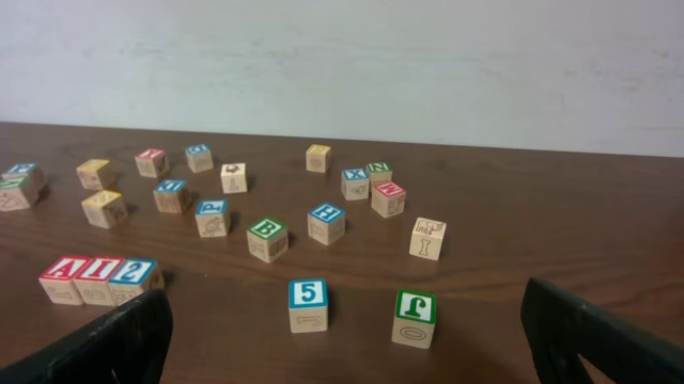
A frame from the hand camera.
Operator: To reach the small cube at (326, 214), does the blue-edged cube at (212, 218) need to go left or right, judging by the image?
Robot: right
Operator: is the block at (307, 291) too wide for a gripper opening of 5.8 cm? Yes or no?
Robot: no
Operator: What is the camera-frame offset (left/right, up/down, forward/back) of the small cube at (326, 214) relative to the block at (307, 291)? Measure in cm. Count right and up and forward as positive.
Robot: 1.2, 5.5, 8.9
